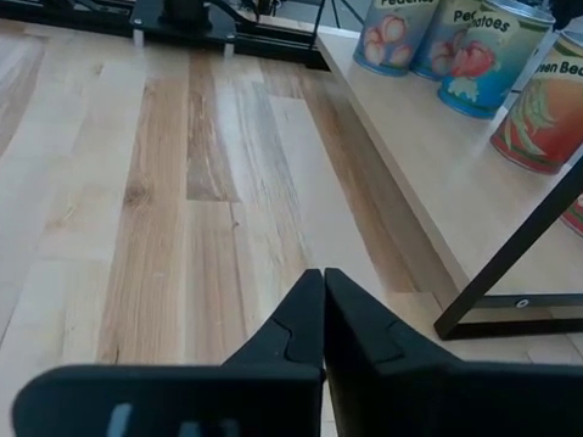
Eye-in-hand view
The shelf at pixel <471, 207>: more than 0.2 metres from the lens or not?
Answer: yes
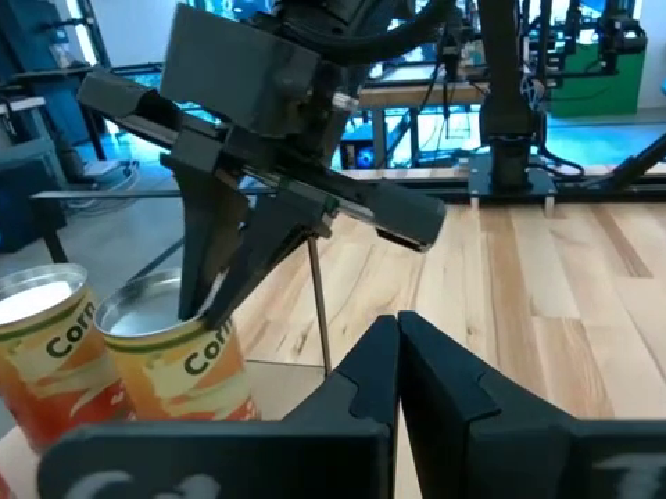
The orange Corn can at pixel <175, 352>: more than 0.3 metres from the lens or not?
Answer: no
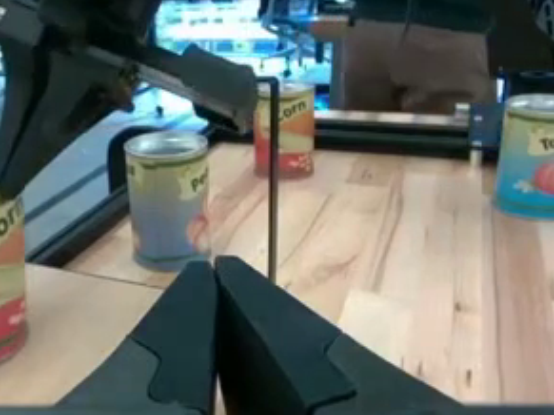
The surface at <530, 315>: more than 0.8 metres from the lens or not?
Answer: no
